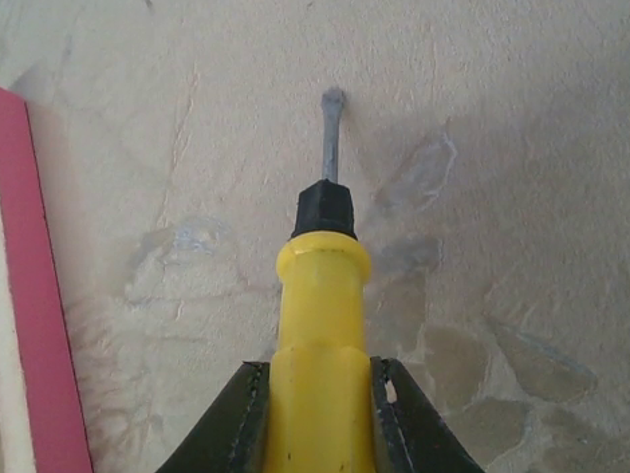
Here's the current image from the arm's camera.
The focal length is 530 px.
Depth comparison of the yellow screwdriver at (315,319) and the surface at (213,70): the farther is the surface at (213,70).
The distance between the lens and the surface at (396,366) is 3.4 in.
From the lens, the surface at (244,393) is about 3.1 in away.
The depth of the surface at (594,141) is 4.6 in.
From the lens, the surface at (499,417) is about 4.5 in away.
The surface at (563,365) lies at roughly 4.3 in from the camera.
